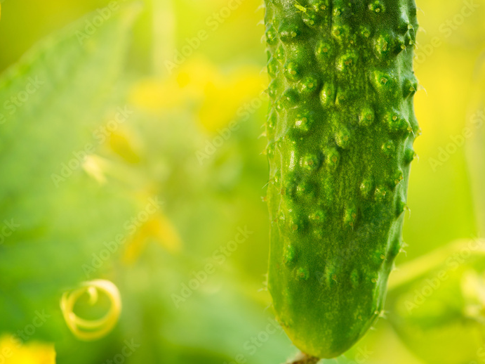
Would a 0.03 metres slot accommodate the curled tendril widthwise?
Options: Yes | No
Yes
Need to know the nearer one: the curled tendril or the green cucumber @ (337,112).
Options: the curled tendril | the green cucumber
the green cucumber
